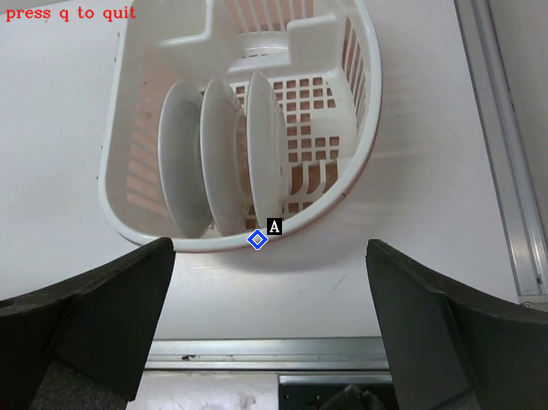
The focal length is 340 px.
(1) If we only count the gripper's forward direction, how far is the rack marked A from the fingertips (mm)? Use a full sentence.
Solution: The fingertips would draw level with the rack marked A after a forward move of 108 millimetres.
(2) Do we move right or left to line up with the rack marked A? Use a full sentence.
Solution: The lateral correction needed for the rack marked A is to the left.
